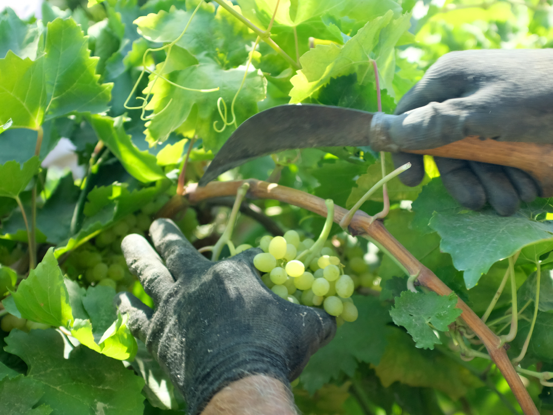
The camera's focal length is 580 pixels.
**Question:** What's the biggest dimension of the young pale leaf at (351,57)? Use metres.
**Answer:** 0.110 metres

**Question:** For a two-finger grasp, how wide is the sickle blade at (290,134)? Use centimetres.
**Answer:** 3.3 centimetres

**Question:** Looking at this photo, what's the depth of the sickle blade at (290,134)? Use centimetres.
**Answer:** 45.3 centimetres

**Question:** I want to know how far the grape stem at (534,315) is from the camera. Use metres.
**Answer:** 0.445 metres

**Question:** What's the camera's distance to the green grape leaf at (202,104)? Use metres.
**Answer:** 0.526 metres

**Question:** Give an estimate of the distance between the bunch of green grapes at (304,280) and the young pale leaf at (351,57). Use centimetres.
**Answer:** 18.7 centimetres

